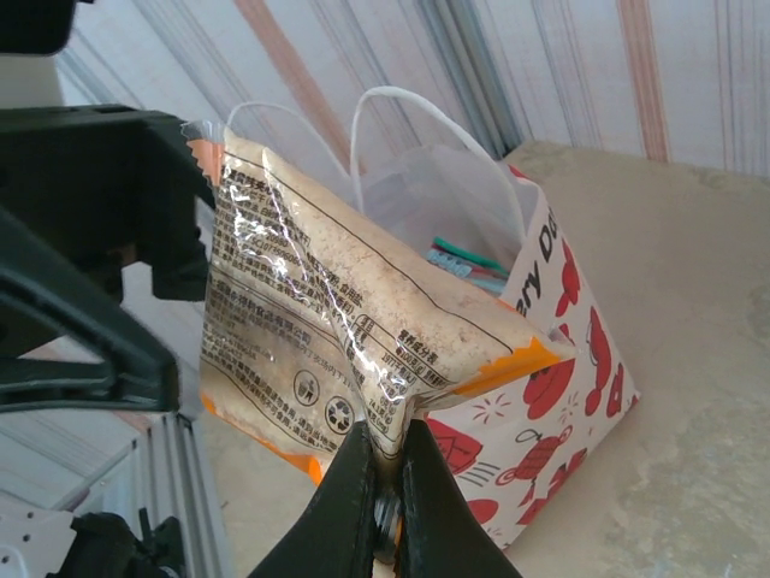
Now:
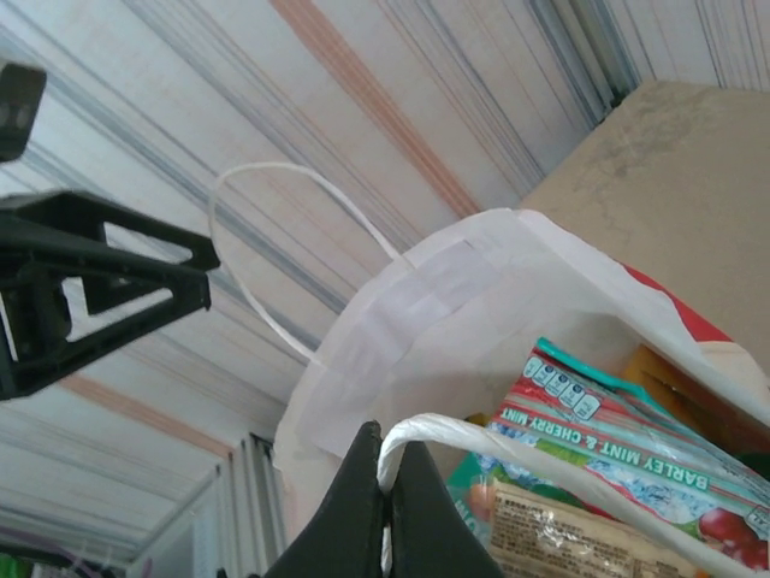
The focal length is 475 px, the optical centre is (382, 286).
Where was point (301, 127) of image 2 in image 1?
[262, 130]
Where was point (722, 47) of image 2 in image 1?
[572, 117]
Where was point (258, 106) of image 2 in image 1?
[229, 106]
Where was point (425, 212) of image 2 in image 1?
hidden
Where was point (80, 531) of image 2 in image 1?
out of view
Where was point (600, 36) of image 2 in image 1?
[496, 103]
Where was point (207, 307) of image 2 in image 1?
moved
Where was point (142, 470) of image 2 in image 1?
[55, 436]
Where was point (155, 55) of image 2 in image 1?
[152, 50]
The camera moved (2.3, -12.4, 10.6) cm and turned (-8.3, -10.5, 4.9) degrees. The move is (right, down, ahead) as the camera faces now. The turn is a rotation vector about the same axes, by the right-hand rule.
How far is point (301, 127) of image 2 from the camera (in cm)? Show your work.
Match in image 1: (262, 130)
Lens distortion: small
With the camera's turn undone = (262, 130) rotated by (8.3, 10.5, -4.9) degrees = (331, 64)
Parallax in y = 64 − 127 = -63 px
Pixels from centre = 64 − 286 = -222 px
Depth = (focal length × move down − pixels from centre × move ahead) / parallax = (475 × (-12.4) − (-222) × 10.6) / (-63) = (-5890 − (-2353.2)) / (-63) = -3536.8 / (-63) = 56.1 cm
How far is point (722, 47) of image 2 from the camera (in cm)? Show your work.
Match in image 1: (572, 117)
Lens distortion: small
With the camera's turn undone = (572, 117) rotated by (8.3, 10.5, -4.9) degrees = (680, -11)
Parallax in y = -11 − 47 = -58 px
Pixels from centre = -11 − 286 = -297 px
Depth = (focal length × move down − pixels from centre × move ahead) / parallax = (475 × (-12.4) − (-297) × 10.6) / (-58) = (-5890 − (-3148.2)) / (-58) = -2741.8 / (-58) = 47.3 cm
